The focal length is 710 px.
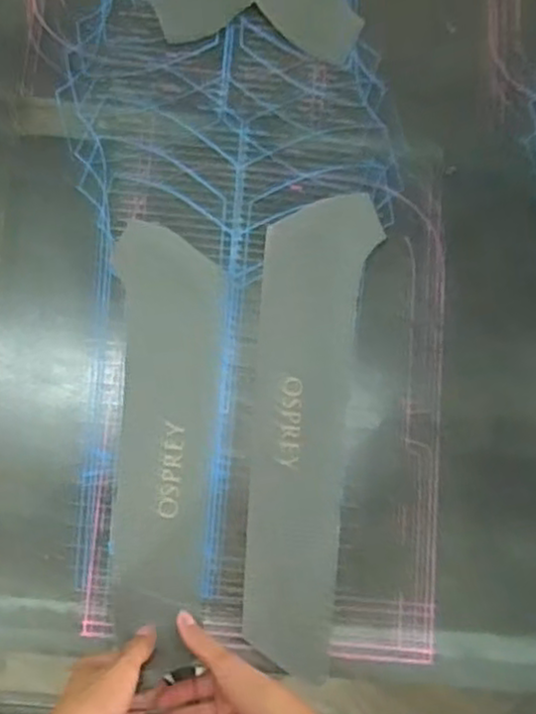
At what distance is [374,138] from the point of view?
768 millimetres

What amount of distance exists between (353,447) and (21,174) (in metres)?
0.43

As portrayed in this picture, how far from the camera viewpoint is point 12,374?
0.65m

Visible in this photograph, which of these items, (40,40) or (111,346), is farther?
(40,40)

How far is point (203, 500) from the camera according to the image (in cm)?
64.7

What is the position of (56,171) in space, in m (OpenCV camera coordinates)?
(-0.214, -0.183, 0.712)

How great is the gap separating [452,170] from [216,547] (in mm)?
447

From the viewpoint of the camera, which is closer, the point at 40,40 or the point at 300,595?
the point at 300,595

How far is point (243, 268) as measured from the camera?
2.329ft

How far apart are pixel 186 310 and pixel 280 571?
264mm

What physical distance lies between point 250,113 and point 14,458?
423mm

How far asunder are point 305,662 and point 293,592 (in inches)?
2.47

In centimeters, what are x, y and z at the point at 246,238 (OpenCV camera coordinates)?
(-2.4, -11.3, 71.9)

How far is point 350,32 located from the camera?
2.601 feet

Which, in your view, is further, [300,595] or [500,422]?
[500,422]

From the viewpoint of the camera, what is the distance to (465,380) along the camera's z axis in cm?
72.2

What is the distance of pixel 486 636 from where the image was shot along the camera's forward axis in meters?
0.65

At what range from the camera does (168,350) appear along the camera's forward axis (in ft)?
2.23

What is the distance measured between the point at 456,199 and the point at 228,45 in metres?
0.28

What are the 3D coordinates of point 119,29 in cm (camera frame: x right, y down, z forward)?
(-15.8, -33.6, 76.2)

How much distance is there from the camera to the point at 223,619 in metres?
0.61
